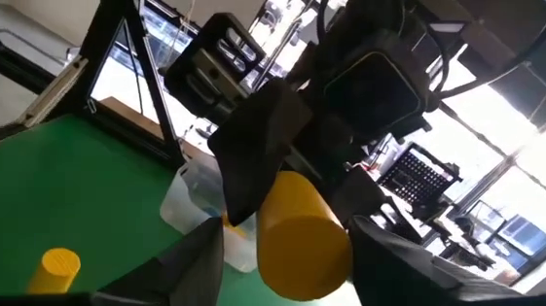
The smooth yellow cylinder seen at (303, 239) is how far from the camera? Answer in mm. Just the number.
97
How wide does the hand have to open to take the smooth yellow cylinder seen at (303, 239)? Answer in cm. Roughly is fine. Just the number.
3
